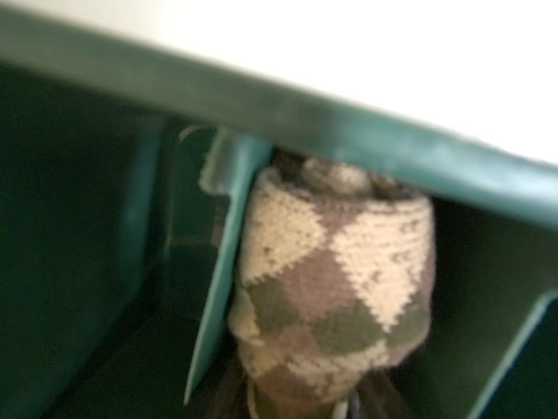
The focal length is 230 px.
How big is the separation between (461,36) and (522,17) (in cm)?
2.1

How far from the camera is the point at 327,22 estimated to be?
90 millimetres

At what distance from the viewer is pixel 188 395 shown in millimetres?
65

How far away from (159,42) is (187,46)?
0.01 metres

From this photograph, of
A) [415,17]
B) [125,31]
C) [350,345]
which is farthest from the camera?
[125,31]

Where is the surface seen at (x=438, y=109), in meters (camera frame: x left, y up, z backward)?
(-0.066, 0.039, -0.091)

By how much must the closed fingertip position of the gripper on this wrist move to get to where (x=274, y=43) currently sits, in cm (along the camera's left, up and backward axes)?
(0.9, 11.5, -0.2)

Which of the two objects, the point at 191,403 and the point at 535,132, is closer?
the point at 191,403

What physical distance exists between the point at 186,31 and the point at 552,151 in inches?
6.26

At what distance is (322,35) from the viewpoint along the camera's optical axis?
0.302 feet

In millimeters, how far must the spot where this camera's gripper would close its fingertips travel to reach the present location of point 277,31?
118

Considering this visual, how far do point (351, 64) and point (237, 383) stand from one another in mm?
112

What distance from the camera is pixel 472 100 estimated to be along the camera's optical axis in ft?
0.29

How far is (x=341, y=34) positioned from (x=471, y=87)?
0.06 m

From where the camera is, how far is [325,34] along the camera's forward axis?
0.09m

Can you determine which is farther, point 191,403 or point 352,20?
point 352,20

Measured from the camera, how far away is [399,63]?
89 millimetres

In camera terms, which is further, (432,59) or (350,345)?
(432,59)

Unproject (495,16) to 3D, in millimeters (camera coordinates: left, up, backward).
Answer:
(-80, 66, -79)

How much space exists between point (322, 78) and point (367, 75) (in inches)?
0.72

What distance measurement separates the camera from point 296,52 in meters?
0.10

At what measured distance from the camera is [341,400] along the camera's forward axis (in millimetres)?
60

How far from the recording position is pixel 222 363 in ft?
0.24

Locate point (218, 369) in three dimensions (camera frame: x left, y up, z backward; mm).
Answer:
(18, -45, -73)

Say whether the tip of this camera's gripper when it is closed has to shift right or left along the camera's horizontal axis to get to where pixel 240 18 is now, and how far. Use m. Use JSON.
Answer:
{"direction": "left", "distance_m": 0.022}

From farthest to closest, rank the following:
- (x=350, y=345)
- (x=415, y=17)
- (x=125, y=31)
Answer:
1. (x=125, y=31)
2. (x=415, y=17)
3. (x=350, y=345)
